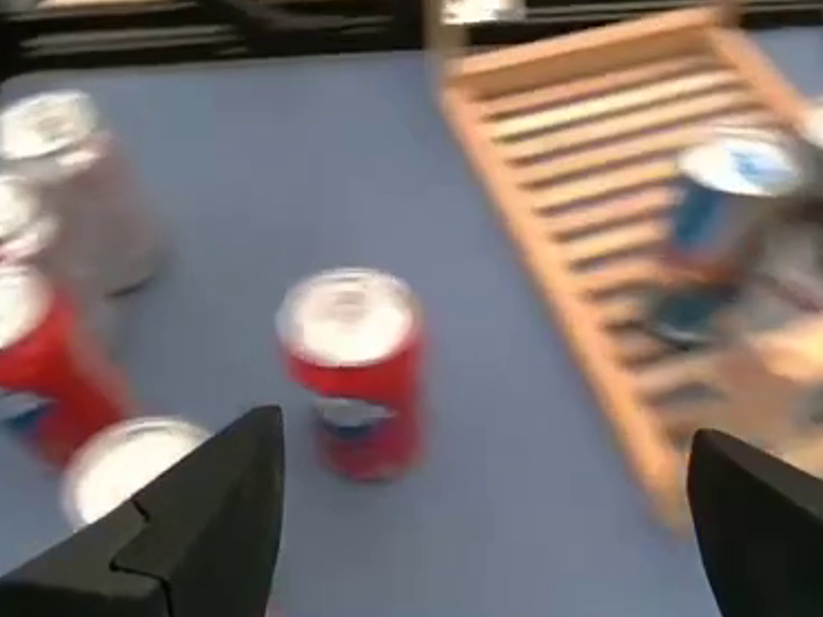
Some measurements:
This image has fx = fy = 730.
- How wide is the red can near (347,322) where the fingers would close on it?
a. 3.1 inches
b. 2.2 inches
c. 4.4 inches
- b. 2.2 inches
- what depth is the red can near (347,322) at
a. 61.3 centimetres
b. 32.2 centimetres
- b. 32.2 centimetres
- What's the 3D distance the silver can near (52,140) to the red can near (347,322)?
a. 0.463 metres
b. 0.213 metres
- b. 0.213 metres
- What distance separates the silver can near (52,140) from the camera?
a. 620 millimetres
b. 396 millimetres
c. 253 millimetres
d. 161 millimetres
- b. 396 millimetres
